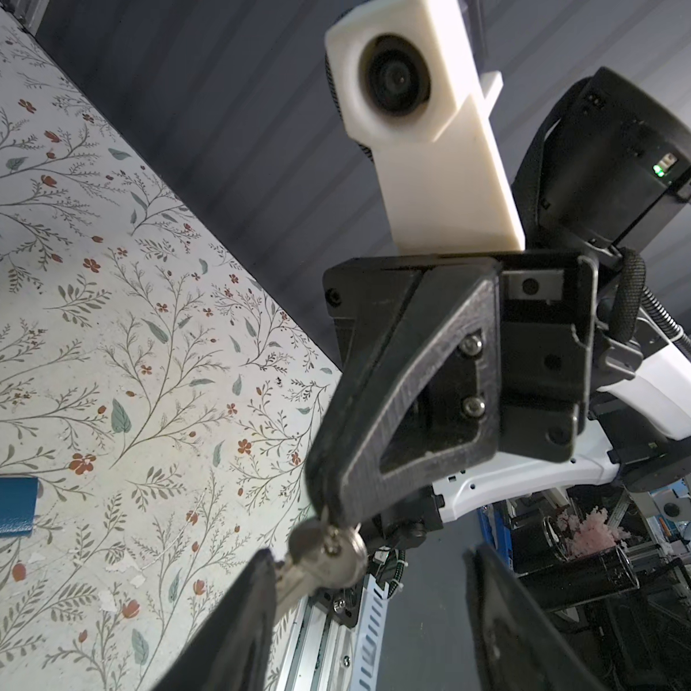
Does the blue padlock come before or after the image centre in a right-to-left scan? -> after
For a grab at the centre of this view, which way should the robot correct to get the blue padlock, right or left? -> left
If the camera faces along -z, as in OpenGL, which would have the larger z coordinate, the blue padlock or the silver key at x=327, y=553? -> the silver key
